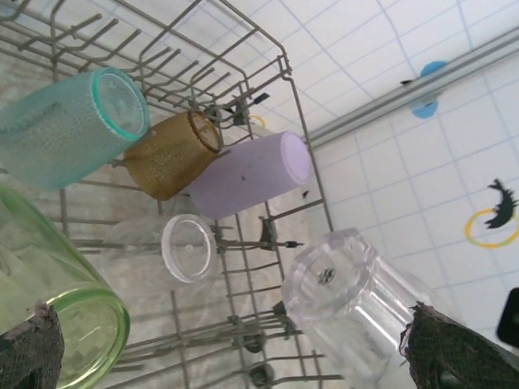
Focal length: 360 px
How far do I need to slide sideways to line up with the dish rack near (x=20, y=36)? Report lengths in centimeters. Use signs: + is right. -23.1
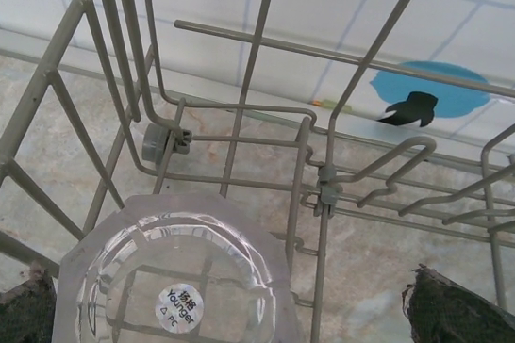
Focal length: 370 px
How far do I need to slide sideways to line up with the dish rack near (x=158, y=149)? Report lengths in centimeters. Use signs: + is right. -5.1
